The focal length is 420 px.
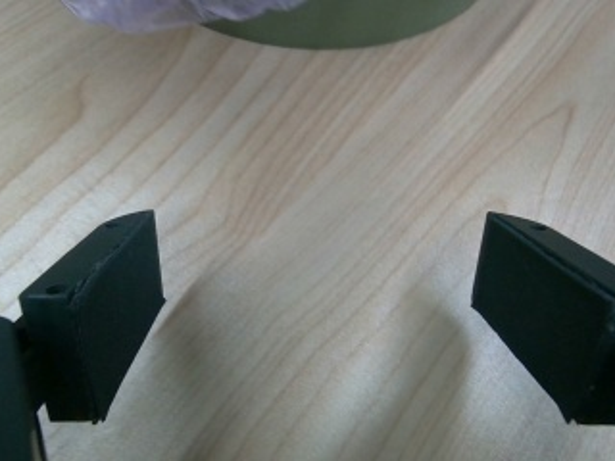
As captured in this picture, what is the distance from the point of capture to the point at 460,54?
0.154 m

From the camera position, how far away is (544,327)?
0.076 meters

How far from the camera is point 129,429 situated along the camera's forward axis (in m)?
0.095

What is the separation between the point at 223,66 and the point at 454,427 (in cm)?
13.0

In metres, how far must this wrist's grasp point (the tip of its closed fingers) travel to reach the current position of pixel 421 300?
0.032

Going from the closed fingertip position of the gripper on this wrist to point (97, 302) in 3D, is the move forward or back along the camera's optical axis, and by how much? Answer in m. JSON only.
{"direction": "back", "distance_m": 0.045}

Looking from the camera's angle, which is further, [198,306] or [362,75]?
[362,75]

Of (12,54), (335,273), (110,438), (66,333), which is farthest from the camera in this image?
(12,54)

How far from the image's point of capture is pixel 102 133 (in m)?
0.130

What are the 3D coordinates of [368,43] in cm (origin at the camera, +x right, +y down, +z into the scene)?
(2.2, -6.7, 15.1)

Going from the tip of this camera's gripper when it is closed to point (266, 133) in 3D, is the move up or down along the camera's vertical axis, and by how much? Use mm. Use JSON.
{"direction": "up", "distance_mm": 33}

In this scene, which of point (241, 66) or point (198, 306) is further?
point (241, 66)

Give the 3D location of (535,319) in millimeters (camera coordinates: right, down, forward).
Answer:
(41, 16, 78)

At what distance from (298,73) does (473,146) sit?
0.063 metres

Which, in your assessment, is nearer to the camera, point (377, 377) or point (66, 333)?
point (66, 333)

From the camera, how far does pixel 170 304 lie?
0.108 m

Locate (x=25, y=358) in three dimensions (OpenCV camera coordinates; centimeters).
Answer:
(-4.3, 2.0, 6.1)

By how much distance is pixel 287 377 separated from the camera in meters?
0.102

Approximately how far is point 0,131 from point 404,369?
141mm

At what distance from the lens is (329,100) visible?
0.462ft

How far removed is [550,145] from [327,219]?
0.257 feet

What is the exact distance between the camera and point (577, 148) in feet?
0.453

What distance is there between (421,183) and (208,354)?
0.260 feet

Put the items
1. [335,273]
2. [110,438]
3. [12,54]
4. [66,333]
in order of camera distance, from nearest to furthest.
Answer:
[66,333] < [110,438] < [335,273] < [12,54]

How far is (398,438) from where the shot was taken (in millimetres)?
98

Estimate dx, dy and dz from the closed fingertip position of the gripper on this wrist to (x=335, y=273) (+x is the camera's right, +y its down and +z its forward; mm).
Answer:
(4, 10, 3)
